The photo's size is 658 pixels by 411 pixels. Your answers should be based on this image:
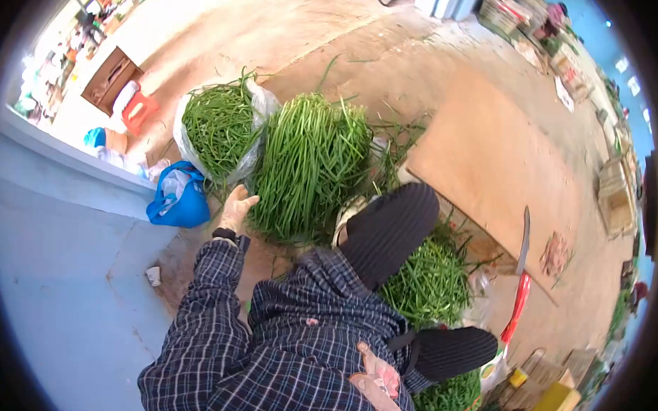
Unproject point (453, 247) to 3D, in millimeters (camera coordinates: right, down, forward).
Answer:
(423, 142, 651)

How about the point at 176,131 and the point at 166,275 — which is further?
the point at 166,275

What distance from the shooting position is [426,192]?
56.7 cm

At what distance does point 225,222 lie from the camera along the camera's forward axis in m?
0.474

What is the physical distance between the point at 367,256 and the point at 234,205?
1.176 feet

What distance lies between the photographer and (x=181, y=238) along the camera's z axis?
89.8cm

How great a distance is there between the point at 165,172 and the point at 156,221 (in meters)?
0.219

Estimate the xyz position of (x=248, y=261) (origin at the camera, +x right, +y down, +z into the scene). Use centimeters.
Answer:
(-35.9, 25.2, 91.9)

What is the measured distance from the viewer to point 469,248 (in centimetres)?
66.9

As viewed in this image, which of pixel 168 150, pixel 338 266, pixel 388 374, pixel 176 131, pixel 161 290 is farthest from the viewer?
pixel 168 150

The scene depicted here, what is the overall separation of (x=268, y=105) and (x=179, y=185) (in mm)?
509

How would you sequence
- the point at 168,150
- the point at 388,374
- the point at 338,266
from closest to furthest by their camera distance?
1. the point at 388,374
2. the point at 338,266
3. the point at 168,150

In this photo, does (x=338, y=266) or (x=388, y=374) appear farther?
(x=338, y=266)

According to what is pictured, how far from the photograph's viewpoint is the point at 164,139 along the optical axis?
3.236ft

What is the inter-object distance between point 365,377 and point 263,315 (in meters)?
0.277

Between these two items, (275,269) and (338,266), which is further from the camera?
(275,269)

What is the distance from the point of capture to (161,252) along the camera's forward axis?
87.8cm

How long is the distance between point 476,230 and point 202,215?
3.720 feet

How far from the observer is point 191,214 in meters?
0.870

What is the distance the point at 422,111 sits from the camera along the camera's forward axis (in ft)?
3.265

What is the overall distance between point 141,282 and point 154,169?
0.632 m

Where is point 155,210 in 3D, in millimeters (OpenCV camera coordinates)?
(-732, 21, 713)

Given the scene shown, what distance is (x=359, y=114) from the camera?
2.504 ft
